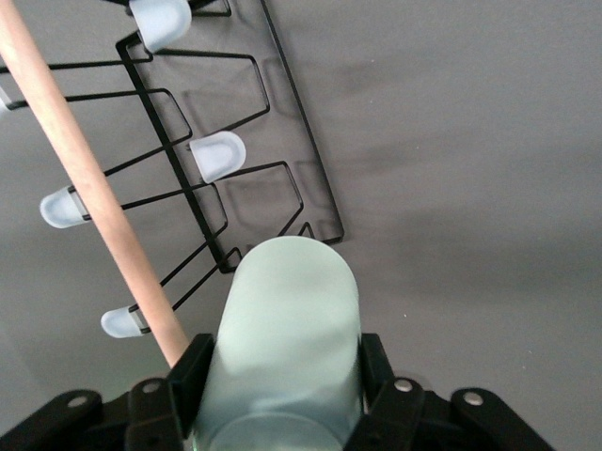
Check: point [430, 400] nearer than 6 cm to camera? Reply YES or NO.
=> NO
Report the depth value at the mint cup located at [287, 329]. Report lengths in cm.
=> 13.3
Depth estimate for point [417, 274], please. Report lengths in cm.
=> 34.3
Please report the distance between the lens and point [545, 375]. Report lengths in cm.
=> 35.8
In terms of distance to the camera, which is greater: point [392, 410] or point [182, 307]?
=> point [182, 307]
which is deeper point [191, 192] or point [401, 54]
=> point [191, 192]
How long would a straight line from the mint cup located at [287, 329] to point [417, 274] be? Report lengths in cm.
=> 23.9
